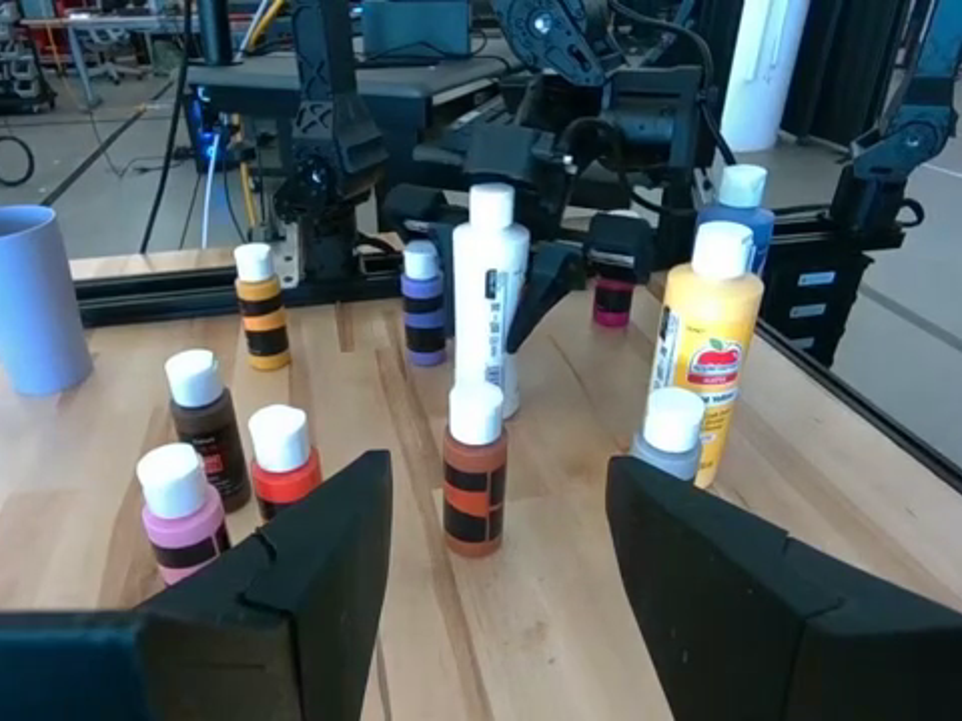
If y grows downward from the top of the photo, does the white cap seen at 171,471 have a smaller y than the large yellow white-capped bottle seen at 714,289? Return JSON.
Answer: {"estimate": "no"}
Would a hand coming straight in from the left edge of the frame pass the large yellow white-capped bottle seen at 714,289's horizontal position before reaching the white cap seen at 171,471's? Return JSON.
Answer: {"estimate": "no"}
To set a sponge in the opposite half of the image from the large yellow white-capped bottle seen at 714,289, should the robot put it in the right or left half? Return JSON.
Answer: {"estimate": "left"}
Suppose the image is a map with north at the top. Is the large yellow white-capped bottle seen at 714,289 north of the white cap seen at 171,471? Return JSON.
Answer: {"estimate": "yes"}
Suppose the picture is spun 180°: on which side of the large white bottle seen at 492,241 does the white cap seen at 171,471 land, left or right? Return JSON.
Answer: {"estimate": "right"}
